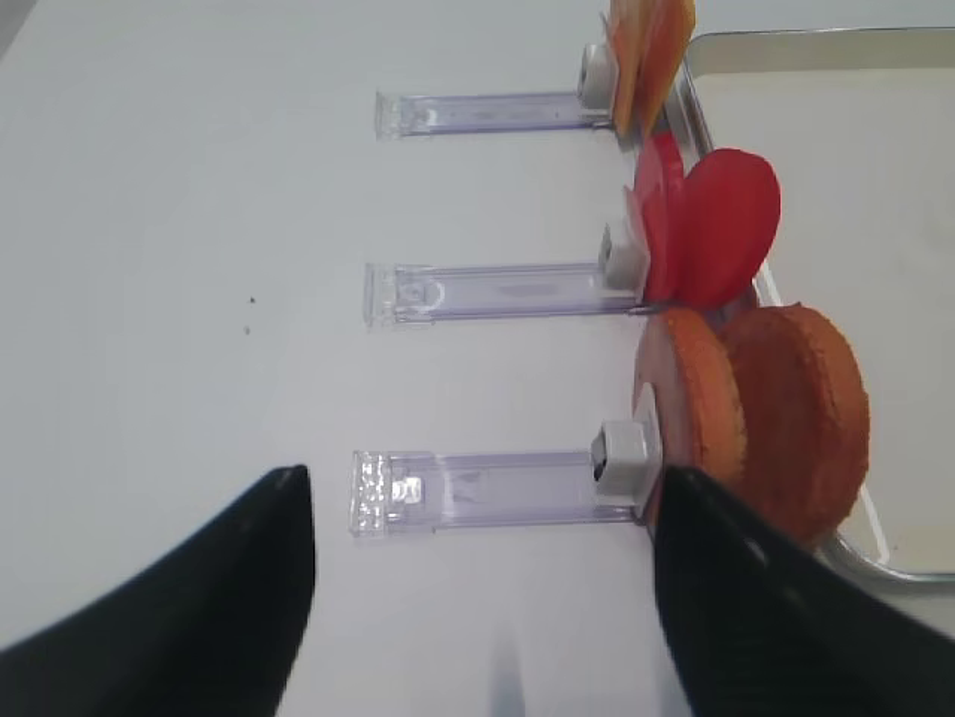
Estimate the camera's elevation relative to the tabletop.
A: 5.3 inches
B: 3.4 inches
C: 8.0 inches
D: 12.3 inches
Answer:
D
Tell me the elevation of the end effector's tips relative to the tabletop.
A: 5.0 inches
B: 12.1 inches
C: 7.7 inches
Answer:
C
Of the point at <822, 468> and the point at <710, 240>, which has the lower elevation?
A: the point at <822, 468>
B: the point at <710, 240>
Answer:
B
